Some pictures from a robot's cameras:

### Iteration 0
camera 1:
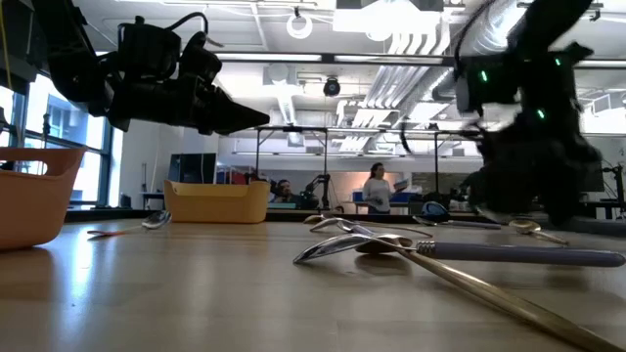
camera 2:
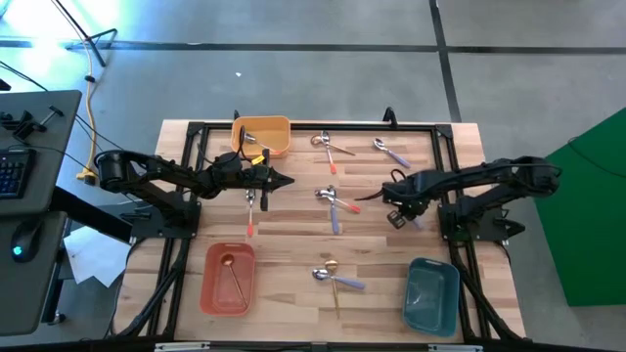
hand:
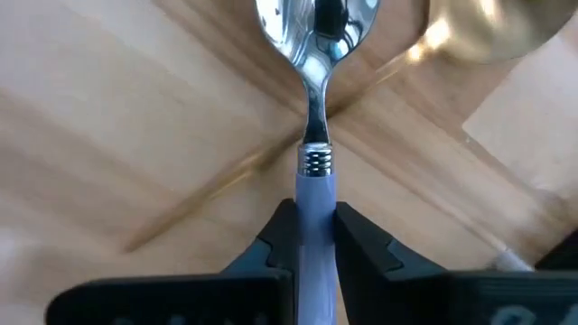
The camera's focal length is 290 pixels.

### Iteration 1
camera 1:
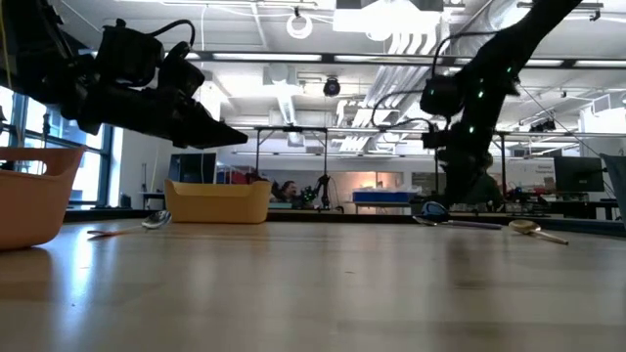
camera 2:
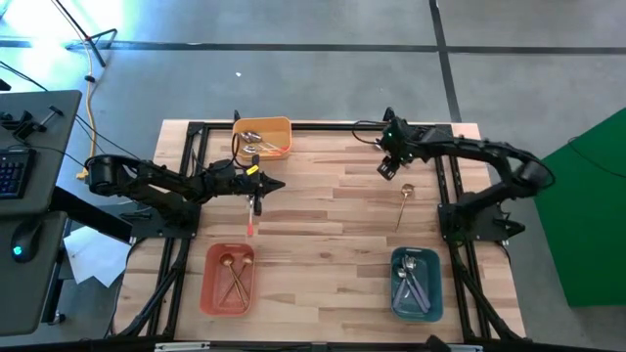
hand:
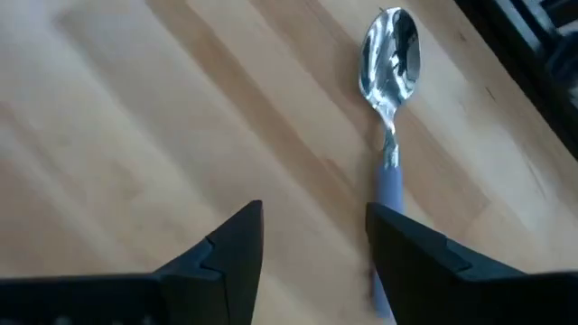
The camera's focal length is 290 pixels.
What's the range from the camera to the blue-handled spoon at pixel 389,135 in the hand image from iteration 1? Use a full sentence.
The distance between the lens and the blue-handled spoon at pixel 389,135 in the hand image from iteration 1 is 17 cm.
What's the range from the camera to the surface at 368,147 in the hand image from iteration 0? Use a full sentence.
The surface at 368,147 in the hand image from iteration 0 is at a depth of 11 cm.
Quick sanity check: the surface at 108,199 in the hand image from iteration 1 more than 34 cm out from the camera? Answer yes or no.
no
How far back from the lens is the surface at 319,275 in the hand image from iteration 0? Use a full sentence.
The depth at the surface at 319,275 in the hand image from iteration 0 is 10 cm.
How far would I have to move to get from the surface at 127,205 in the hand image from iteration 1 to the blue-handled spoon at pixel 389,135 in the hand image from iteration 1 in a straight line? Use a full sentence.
The surface at 127,205 in the hand image from iteration 1 and the blue-handled spoon at pixel 389,135 in the hand image from iteration 1 sit about 15 cm from each other.
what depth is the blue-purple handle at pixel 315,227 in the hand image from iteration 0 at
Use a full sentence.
The camera sees the blue-purple handle at pixel 315,227 in the hand image from iteration 0 at a depth of 9 cm.
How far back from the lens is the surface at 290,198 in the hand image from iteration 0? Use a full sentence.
The distance between the lens and the surface at 290,198 in the hand image from iteration 0 is 12 cm.
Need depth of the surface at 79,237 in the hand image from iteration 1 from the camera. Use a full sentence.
The distance from the camera to the surface at 79,237 in the hand image from iteration 1 is 15 cm.
